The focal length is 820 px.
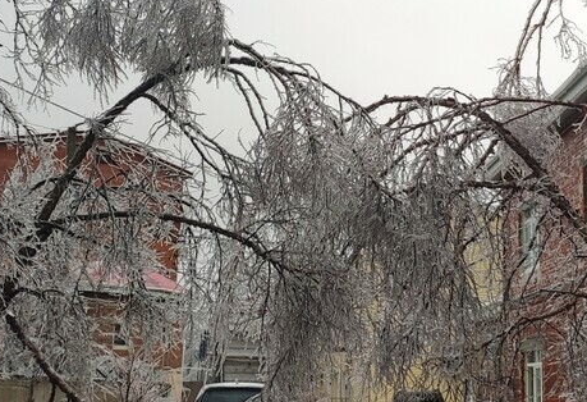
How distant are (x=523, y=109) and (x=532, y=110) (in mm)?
1125

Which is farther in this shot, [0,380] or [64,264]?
[0,380]

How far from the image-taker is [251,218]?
23.1 feet

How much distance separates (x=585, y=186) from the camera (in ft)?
47.5

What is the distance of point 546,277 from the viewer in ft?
27.4

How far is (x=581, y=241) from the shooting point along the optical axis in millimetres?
8313

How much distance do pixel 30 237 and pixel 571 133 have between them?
10.0m

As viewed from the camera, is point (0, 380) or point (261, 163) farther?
point (0, 380)

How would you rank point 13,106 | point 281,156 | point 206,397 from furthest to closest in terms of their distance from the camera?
point 206,397
point 13,106
point 281,156

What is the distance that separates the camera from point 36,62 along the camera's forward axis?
6.61 meters

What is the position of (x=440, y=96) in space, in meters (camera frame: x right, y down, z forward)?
(1.27, -0.89, 7.08)

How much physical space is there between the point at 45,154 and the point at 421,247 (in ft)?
13.9

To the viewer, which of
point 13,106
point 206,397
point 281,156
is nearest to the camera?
point 281,156

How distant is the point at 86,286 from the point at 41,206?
1077 mm

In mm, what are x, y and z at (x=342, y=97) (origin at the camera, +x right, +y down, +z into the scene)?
(403, -842, 6799)

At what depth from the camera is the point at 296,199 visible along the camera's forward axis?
652 cm

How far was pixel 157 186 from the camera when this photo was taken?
7.76 m

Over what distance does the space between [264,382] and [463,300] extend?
2120mm

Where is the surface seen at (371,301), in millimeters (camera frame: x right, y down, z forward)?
(694, 892, 7192)

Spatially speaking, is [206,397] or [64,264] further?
[206,397]

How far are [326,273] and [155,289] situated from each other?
239cm

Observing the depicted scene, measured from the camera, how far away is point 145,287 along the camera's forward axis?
27.0ft

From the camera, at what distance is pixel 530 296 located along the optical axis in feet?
24.1
